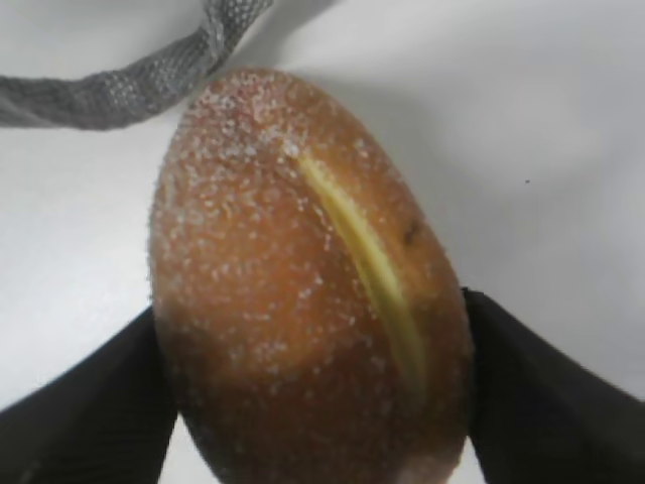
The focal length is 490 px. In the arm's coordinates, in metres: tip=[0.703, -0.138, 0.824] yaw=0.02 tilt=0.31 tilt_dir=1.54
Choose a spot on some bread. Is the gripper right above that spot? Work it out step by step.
Bread: at (302, 282)
Where the gripper would land: (320, 327)
Offset right in the image ≈ -0.005 m
Offset up in the image ≈ 0.019 m
Image right, in the arm's axes = (cos(yaw), sin(yaw)) = (cos(0.02), sin(0.02)) = (1.000, 0.020)
Image up, in the arm's axes = (-sin(yaw), cos(yaw)) = (-0.020, 1.000)
Move = offset right * image right + offset up * image up = -0.005 * (1.000, 0.020) + 0.019 * (-0.020, 1.000) = (-0.005, 0.019) m
Target = tip + move = (0.703, -0.138) + (-0.005, 0.019) = (0.698, -0.119) m
Length of the move = sqrt((-0.005)^2 + 0.019^2) = 0.01965 m
Lined up (within 0.02 m)? 0.01965 < 0.02, so yes
